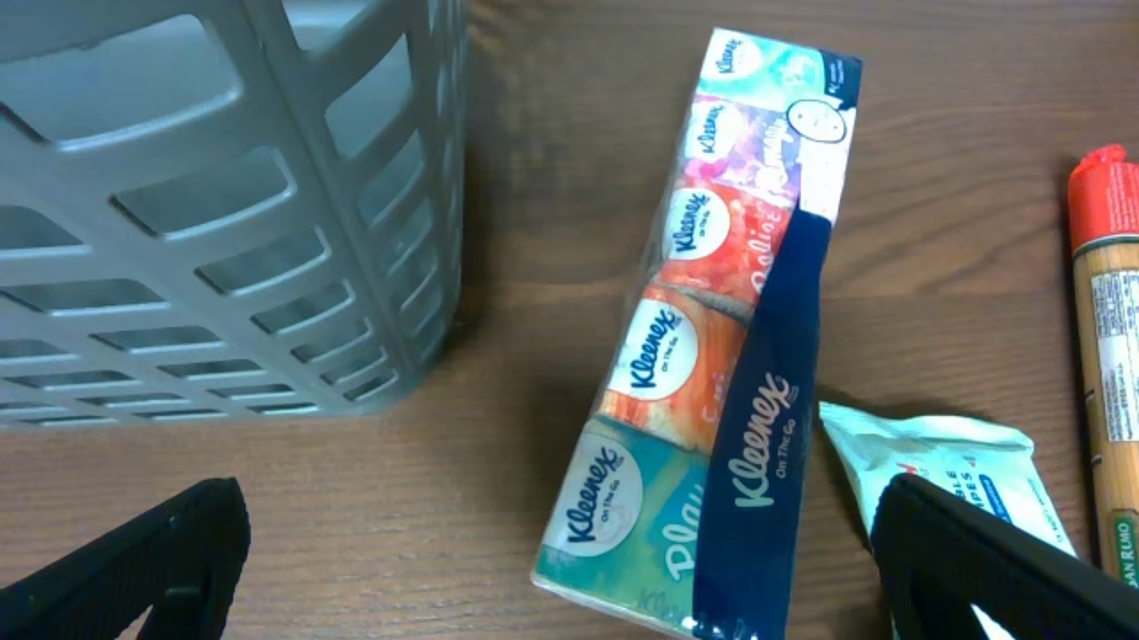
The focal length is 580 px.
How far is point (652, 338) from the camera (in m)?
0.195
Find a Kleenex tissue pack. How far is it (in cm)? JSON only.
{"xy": [666, 552], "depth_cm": 16.7}
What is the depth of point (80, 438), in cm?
23.7
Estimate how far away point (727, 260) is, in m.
0.210
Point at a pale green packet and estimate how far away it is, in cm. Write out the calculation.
Position in the image: (614, 562)
Opposite edges: (559, 499), (695, 547)
Size in pixels = sqrt((695 - 559)^2 + (547 - 499)^2) = 144 px
Real size: about 4.2 cm
Distance = focal length * real size / size in pixels = 580 * 4.2 / 144 = 16.9 cm
